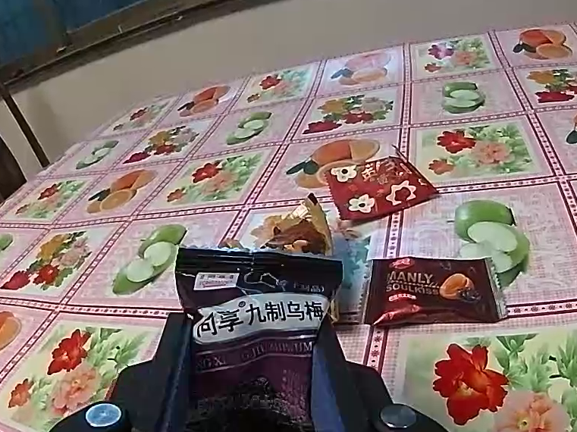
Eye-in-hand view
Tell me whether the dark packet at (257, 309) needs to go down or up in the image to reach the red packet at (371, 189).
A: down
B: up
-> B
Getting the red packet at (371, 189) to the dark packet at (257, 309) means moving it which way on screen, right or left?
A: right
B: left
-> B
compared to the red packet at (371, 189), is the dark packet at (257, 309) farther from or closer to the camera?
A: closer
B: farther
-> A
